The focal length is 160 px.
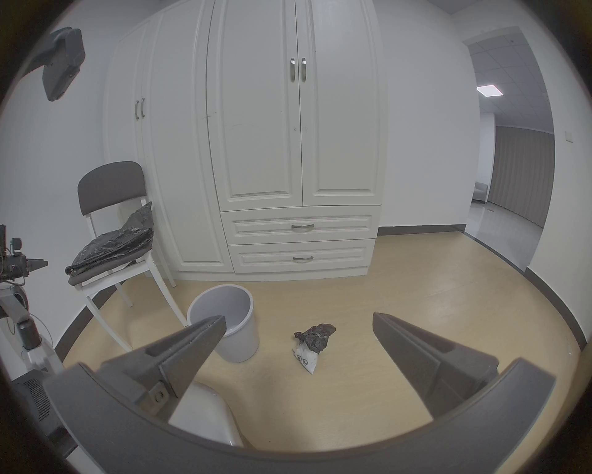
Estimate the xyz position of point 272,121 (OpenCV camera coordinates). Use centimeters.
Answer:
(-9.6, -47.2, 55.9)

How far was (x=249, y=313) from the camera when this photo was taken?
1.466 feet

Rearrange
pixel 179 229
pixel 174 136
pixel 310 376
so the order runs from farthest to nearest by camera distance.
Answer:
pixel 179 229 > pixel 174 136 > pixel 310 376

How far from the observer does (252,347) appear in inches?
19.91

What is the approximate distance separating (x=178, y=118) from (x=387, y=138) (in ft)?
3.121

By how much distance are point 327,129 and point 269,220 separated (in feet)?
1.568

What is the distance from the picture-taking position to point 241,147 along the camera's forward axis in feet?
1.970

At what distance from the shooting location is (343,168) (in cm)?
65.4

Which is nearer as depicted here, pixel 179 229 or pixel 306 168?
pixel 306 168

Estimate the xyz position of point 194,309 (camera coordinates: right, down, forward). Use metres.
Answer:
(-0.351, 0.247, 0.464)

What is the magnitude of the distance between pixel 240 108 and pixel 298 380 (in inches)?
41.59

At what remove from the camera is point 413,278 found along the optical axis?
86.9 cm

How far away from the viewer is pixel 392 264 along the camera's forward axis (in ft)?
3.353

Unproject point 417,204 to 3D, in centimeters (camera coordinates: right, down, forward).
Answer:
(117.2, -31.5, 129.0)

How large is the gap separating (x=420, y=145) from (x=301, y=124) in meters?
1.199

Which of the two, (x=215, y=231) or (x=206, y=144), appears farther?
(x=215, y=231)

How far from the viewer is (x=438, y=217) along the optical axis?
4.436 ft

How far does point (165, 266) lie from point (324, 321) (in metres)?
0.964

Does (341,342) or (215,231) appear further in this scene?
(215,231)

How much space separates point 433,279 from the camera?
836 millimetres

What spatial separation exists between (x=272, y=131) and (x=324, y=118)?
0.222 meters

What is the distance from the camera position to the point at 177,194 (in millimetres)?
670

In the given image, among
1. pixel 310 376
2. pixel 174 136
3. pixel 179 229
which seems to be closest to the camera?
pixel 310 376
